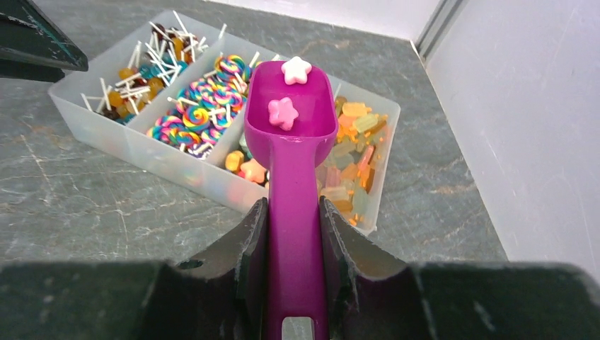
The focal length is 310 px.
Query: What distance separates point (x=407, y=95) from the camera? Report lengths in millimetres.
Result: Approximately 453 mm.
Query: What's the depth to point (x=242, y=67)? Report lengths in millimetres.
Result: Close to 353 mm.
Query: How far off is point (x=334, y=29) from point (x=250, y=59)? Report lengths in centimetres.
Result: It comes to 23.2 cm.
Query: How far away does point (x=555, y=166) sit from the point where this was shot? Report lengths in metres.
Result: It's 0.329 m away.
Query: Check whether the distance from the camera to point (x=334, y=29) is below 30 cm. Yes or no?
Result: no
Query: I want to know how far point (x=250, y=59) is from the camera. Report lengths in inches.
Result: 13.8 in, roughly.
